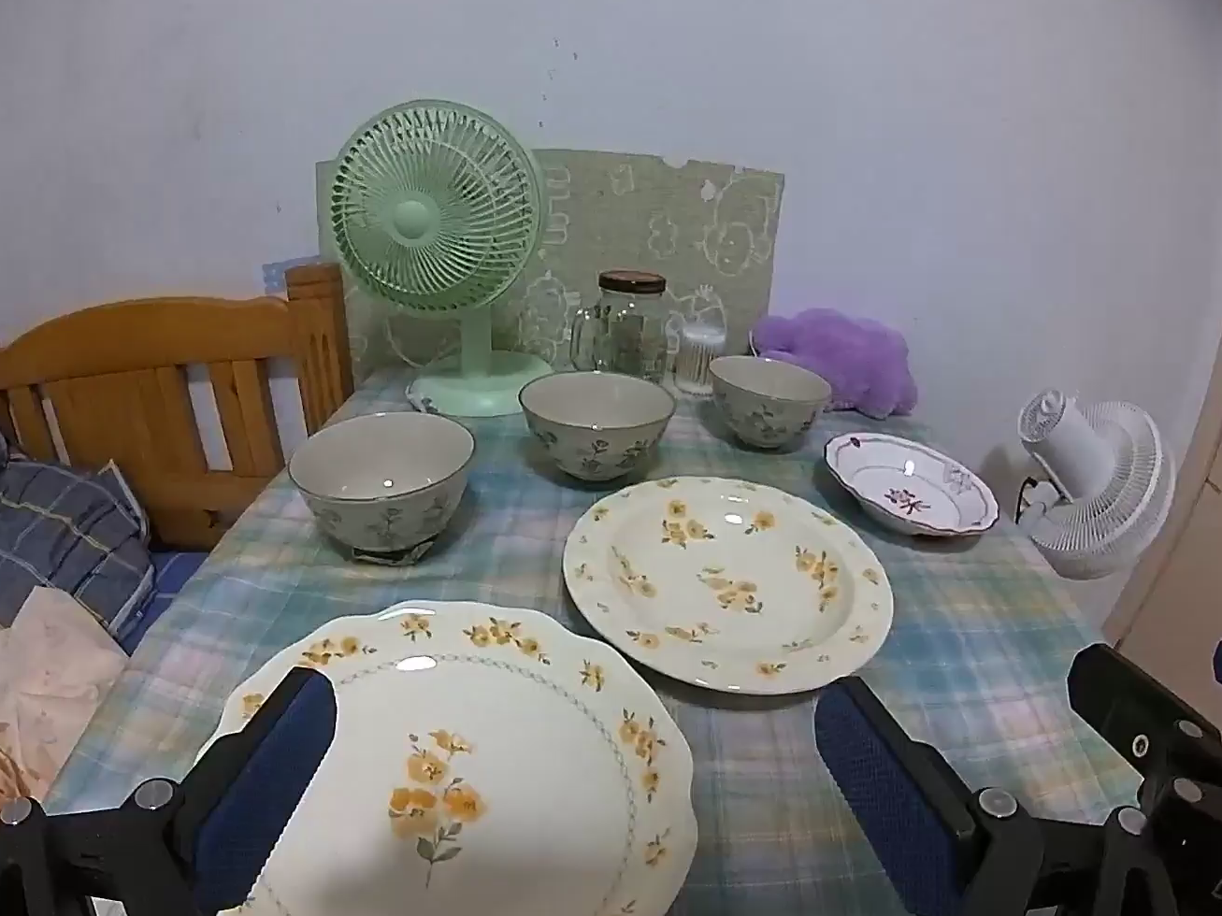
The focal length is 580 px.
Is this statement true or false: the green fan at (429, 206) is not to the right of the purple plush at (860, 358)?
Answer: true
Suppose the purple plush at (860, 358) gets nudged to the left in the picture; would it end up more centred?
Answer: yes
